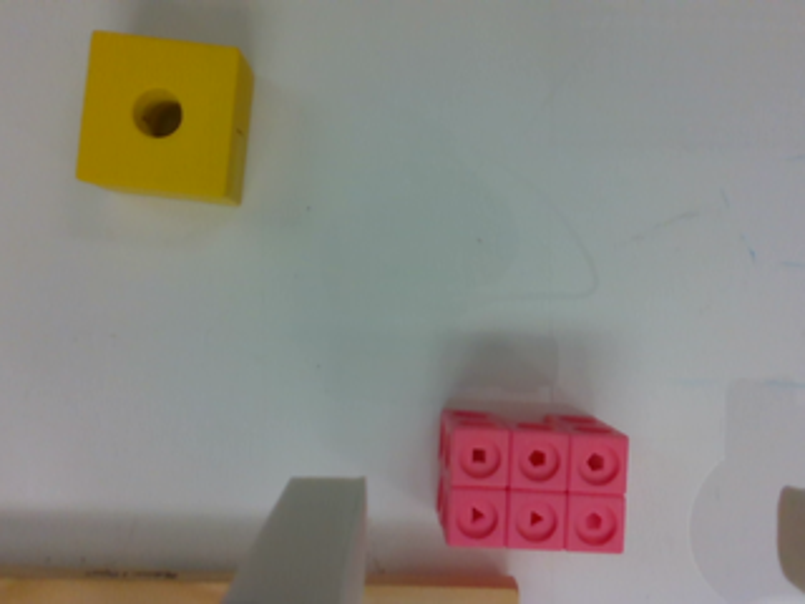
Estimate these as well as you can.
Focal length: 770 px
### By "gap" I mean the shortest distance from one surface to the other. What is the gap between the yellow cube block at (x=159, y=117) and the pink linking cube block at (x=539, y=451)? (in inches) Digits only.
4.8

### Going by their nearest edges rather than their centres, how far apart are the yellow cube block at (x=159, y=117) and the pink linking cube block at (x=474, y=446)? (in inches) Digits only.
4.2

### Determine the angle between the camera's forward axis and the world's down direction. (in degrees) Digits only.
2

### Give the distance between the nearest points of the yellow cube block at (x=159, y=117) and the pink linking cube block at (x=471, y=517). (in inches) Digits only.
4.8

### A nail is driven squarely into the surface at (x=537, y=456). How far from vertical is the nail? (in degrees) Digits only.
3

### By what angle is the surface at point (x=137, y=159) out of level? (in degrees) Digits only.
2

